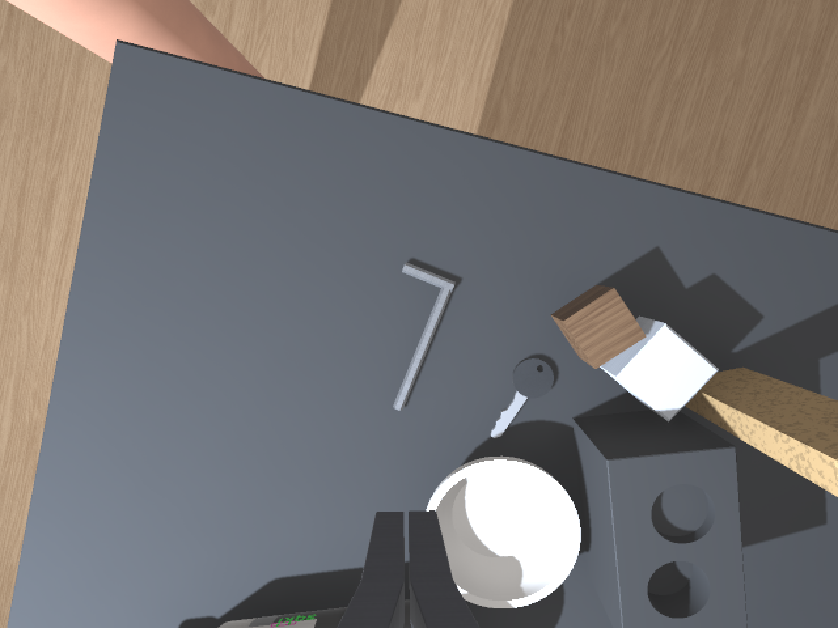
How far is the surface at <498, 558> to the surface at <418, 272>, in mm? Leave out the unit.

177

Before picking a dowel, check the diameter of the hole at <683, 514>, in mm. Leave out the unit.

29

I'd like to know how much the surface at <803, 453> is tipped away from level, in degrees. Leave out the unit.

90

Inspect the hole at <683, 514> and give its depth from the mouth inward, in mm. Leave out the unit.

6

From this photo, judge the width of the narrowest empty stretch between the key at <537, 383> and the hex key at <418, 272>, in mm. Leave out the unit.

51

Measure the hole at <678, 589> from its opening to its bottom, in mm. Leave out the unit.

16

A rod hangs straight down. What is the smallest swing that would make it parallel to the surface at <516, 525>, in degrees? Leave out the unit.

90

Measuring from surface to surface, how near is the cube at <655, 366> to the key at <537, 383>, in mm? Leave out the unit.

25

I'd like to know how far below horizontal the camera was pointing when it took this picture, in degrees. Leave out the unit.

83

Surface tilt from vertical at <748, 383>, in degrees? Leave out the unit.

0

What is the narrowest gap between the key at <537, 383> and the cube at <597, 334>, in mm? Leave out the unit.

17

